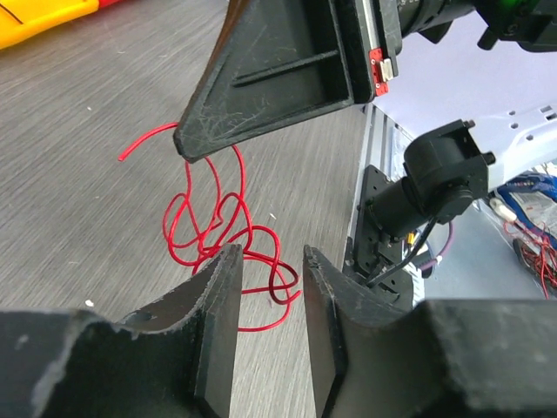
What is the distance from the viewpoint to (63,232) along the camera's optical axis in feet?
0.75

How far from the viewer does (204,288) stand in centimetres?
9.2

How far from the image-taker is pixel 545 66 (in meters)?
0.55

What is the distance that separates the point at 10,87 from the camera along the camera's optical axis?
0.857ft

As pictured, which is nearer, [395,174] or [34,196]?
[34,196]

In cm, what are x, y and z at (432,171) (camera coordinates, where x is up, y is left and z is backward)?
(4.0, -15.6, -34.5)

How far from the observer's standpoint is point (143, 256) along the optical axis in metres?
0.25

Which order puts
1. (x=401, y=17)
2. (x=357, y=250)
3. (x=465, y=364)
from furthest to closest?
(x=357, y=250) > (x=401, y=17) > (x=465, y=364)

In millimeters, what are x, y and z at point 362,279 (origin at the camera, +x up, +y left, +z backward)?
(-75, -92, -376)

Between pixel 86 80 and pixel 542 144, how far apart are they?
42.6cm

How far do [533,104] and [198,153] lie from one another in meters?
0.67

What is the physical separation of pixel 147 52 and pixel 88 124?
13.6 centimetres

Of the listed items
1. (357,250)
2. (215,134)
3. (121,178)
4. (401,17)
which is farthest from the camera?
(357,250)

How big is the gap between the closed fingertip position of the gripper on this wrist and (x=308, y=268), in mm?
39

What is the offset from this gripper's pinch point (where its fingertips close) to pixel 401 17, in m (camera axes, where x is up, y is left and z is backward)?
(0.114, -0.064, -0.018)

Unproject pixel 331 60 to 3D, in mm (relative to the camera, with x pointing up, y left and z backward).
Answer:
(66, -23, -150)

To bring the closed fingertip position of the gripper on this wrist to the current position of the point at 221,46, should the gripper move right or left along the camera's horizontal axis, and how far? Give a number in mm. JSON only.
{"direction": "left", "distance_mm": 20}

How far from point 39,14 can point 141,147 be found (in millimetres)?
126

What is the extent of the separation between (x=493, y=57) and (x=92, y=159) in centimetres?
61.6

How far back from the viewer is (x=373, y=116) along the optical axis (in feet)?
2.10

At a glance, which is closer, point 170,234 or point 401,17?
point 401,17

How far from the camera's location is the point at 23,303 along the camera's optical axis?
19.7 centimetres

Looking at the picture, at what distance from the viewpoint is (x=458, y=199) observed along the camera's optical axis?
1.109 ft

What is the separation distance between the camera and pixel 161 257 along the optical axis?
26.0 cm

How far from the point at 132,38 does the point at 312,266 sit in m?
0.37

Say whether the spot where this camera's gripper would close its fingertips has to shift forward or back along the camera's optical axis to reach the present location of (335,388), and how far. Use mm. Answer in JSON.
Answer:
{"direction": "back", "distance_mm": 81}

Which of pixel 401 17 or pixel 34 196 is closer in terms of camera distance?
pixel 401 17
